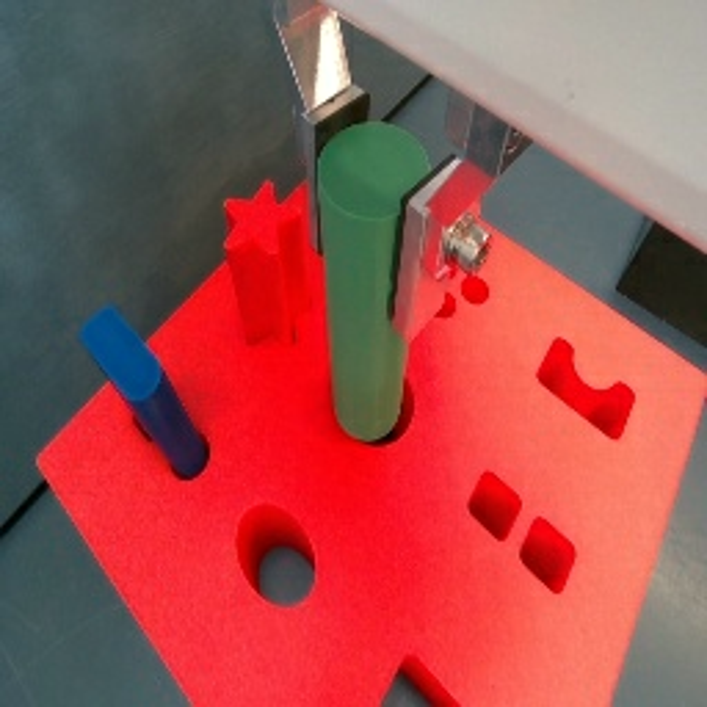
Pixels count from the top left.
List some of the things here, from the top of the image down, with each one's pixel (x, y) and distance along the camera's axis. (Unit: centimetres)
- red star-shaped peg: [263, 244]; 18.0 cm
- blue oval peg: [109, 338]; 16.1 cm
- red foam board: [501, 550]; 17.7 cm

